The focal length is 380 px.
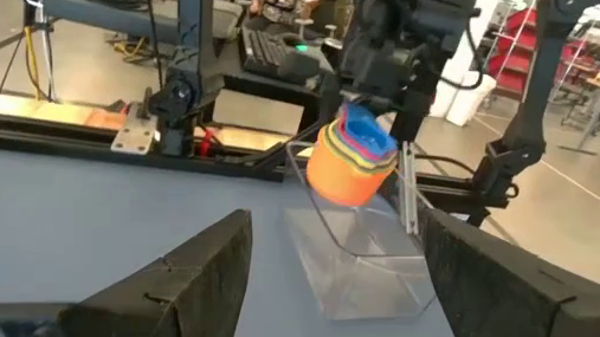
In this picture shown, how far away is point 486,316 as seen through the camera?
0.249ft

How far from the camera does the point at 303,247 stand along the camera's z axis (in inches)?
18.83

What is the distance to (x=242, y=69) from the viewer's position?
3.089ft

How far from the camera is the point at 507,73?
4777 mm

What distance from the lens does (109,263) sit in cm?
38.5

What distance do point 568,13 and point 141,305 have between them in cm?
66.4

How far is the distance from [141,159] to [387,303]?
38.4 cm

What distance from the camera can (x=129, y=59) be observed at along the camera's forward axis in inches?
133.01

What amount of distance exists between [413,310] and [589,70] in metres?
5.306

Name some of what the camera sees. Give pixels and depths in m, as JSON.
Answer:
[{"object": "basket", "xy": [366, 273], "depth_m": 0.354}, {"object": "table", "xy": [218, 256], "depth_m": 0.077}]

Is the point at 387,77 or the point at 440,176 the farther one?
the point at 440,176

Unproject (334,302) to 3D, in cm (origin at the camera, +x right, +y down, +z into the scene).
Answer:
(3.5, 13.5, 39.0)

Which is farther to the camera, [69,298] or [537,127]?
[537,127]

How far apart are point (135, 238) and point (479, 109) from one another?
5039 millimetres

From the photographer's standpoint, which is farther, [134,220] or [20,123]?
[20,123]

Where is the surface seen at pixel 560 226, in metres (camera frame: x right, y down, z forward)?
(1.914, 0.426, 2.785)

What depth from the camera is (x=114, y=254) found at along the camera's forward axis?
1.299ft

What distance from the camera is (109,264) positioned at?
384 mm
